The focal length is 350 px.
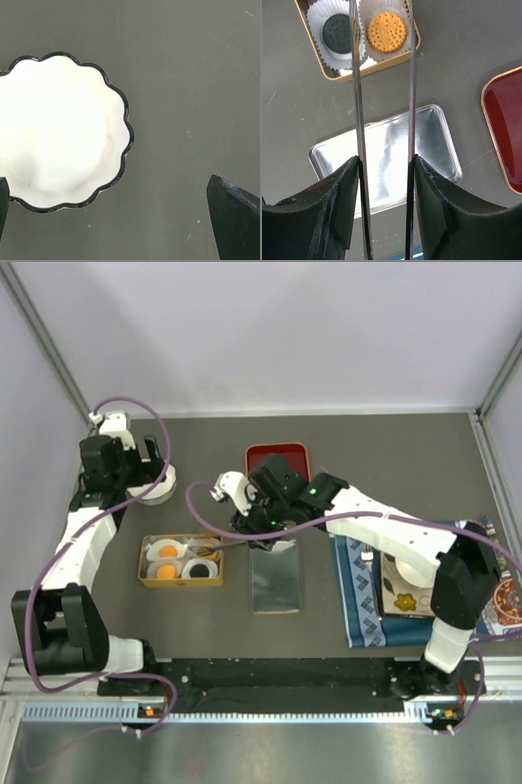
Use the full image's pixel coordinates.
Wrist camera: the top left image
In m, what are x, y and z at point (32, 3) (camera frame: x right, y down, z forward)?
(-0.106, -0.137, 0.371)

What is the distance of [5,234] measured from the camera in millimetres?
303

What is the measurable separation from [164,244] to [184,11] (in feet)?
0.829

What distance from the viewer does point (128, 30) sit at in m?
0.380

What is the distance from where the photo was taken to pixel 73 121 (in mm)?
327

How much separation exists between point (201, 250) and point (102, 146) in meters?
0.135

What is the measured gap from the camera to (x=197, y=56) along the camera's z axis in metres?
0.385

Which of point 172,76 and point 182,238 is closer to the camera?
point 182,238

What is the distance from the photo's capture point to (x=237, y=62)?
1.283 ft

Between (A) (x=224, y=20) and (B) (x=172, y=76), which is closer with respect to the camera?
(B) (x=172, y=76)

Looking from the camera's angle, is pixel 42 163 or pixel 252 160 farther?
pixel 252 160

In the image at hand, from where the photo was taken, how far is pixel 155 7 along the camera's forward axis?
394mm

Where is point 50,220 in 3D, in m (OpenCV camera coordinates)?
(-0.073, 0.084, 0.313)

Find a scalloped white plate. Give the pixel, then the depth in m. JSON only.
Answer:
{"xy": [50, 141], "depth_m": 0.319}

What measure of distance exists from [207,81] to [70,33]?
155mm

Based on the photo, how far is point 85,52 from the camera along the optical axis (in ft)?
1.199

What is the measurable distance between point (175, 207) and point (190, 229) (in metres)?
0.024

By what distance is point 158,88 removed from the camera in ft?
1.206
